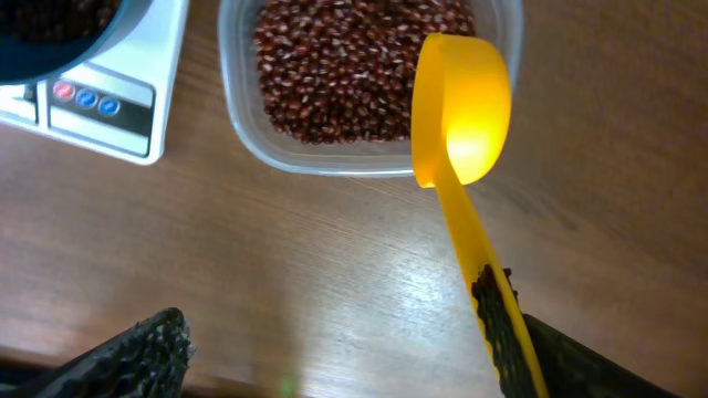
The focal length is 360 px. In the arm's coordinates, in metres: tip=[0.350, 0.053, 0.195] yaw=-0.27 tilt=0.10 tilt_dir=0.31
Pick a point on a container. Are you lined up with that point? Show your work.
Container: at (360, 159)
Where the gripper would land: (333, 177)
Offset right in the image ≈ 0.017 m
Offset up in the image ≈ 0.010 m
Image right, in the arm's axes = (cos(yaw), sin(yaw)) = (cos(-0.27), sin(-0.27)) = (0.964, -0.267)
Image up, in the arm's axes = (-sin(yaw), cos(yaw)) = (0.267, 0.964)
Move = offset right × image right + offset up × image up = 0.017 × (0.964, -0.267) + 0.010 × (0.267, 0.964) = (0.019, 0.005) m
Target = tip + move = (0.350, 0.053) + (0.019, 0.005) = (0.369, 0.058) m
Length of the move = √(0.019² + 0.005²) = 0.01965 m
Lined up (within 0.02 m)? 0.01965 < 0.02, so yes
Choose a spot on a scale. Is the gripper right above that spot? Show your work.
Scale: at (96, 108)
Where the gripper would land: (333, 177)
Offset right in the image ≈ -0.159 m
Offset up in the image ≈ 0.035 m
Image right, in the arm's axes = (cos(yaw), sin(yaw)) = (cos(-0.27), sin(-0.27)) = (0.964, -0.267)
Image up, in the arm's axes = (-sin(yaw), cos(yaw)) = (0.267, 0.964)
Move = offset right × image right + offset up × image up = -0.159 × (0.964, -0.267) + 0.035 × (0.267, 0.964) = (-0.144, 0.076) m
Target = tip + move = (0.350, 0.053) + (-0.144, 0.076) = (0.206, 0.129) m
Length of the move = √((-0.144)² + 0.076²) = 0.163 m
Lined up (within 0.02 m)? 0.163 ≥ 0.02, so no
